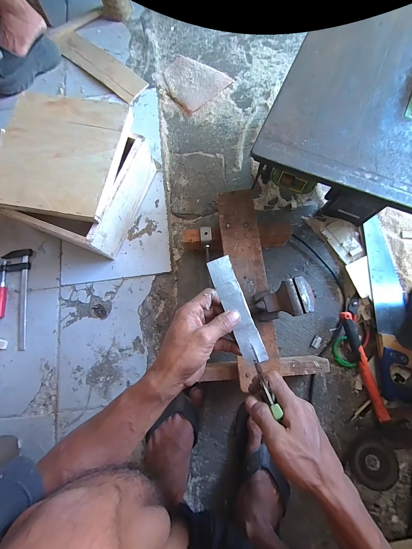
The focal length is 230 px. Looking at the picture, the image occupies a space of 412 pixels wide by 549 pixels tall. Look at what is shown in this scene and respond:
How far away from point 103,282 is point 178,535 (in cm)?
48.6

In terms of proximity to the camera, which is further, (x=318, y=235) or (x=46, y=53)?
(x=46, y=53)

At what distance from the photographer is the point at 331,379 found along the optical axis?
0.507m

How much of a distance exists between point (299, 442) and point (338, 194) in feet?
1.577

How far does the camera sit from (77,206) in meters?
0.459

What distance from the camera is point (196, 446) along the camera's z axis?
501 mm

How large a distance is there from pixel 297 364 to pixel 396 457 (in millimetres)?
284

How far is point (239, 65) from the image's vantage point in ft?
2.303

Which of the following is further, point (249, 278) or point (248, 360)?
point (249, 278)

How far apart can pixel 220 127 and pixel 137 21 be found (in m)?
0.514

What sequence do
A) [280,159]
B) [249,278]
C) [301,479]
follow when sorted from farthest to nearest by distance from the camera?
[249,278]
[280,159]
[301,479]

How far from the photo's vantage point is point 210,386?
52.9 centimetres

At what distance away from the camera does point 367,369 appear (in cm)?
48.1

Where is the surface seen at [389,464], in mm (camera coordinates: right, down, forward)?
(369, 384, 460)

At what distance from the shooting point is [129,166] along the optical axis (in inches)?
20.35

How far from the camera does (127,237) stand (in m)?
0.603

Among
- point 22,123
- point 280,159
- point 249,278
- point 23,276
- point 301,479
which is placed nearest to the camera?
point 301,479

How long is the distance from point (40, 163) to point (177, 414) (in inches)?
23.29

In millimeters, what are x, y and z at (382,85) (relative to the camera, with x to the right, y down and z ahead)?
(293, -313, 379)

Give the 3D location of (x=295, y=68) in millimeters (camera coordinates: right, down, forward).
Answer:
(152, -351, 388)

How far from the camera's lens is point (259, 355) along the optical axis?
304 mm

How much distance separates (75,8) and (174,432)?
1.370 meters
